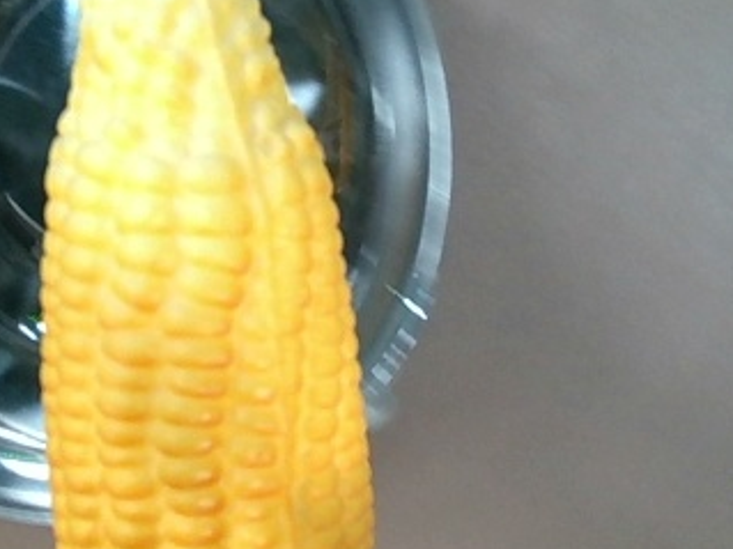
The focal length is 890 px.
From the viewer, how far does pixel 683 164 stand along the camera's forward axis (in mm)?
387

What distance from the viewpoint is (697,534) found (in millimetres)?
432

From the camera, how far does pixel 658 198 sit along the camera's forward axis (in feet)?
1.283

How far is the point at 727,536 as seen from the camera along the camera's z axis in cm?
43.2

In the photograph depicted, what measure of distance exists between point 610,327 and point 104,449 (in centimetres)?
33.0

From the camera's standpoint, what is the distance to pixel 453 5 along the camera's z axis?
371 millimetres

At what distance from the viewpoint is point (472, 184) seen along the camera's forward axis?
15.36 inches

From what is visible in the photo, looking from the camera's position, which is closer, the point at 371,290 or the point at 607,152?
the point at 371,290

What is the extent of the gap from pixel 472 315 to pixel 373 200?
15.7cm

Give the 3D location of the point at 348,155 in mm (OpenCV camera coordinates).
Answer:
(-6, -36, 275)

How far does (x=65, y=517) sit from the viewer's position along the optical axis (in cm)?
11.4

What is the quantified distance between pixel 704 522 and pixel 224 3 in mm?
397

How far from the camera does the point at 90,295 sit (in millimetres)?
105

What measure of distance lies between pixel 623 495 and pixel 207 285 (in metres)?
0.367

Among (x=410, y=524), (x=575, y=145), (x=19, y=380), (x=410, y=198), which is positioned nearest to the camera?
(x=410, y=198)

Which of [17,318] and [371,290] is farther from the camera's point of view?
[17,318]

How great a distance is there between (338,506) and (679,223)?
312 millimetres

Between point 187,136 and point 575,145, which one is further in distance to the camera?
point 575,145

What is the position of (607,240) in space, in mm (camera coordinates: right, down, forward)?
(103, -14, 396)

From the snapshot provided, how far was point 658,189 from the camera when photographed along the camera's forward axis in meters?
0.390

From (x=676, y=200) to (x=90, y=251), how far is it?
0.331m

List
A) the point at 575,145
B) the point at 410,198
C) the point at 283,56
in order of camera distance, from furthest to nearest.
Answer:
the point at 575,145
the point at 283,56
the point at 410,198

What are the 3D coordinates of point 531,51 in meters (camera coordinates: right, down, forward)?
(0.067, -0.091, 0.376)
